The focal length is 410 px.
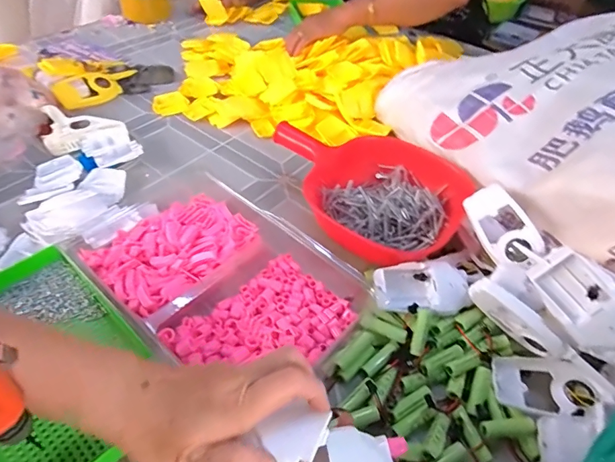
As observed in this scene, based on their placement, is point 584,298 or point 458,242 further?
point 458,242

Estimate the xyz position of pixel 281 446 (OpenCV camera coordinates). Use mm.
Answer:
(-17, 144, 274)

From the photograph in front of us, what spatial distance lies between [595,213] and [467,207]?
0.132 m

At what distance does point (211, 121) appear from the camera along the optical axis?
2.396 feet

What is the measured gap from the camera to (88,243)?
514 mm

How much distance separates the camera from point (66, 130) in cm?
65.2

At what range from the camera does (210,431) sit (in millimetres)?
262

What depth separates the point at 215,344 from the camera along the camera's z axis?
41.3 centimetres

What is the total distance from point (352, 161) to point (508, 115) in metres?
0.226

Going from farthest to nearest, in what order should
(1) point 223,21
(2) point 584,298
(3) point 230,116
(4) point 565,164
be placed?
(1) point 223,21 → (3) point 230,116 → (4) point 565,164 → (2) point 584,298

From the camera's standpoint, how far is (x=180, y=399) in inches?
10.82

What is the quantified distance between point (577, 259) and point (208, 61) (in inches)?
30.36

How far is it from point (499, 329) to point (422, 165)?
0.253m

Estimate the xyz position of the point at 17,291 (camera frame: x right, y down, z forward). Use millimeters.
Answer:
(-322, 67, 452)

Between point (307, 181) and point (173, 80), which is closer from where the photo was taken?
point (307, 181)

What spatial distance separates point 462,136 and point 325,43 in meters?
0.392

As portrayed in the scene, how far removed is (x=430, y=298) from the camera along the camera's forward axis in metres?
0.475

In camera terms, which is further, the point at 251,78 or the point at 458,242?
the point at 251,78

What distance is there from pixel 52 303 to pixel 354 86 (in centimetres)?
58.4

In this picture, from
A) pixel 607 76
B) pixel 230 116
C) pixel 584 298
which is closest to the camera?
pixel 584 298

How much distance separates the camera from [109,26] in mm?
970

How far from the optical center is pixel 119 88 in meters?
0.775

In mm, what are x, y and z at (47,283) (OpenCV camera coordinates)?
(-293, 59, 460)
